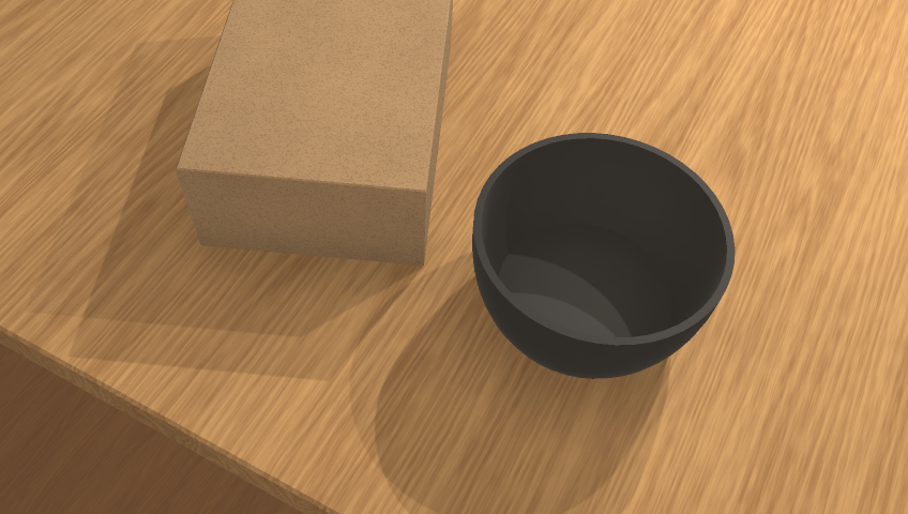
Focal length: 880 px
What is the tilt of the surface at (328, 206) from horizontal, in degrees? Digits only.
90
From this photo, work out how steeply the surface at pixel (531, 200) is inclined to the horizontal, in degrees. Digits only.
74
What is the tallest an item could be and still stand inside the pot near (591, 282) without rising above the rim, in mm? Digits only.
63
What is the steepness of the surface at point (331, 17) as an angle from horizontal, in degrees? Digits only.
0
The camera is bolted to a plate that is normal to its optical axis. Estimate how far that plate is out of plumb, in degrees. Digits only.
55
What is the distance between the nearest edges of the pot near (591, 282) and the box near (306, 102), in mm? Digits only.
28
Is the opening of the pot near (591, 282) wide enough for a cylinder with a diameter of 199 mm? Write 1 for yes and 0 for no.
0
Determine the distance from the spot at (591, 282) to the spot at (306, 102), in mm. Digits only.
196
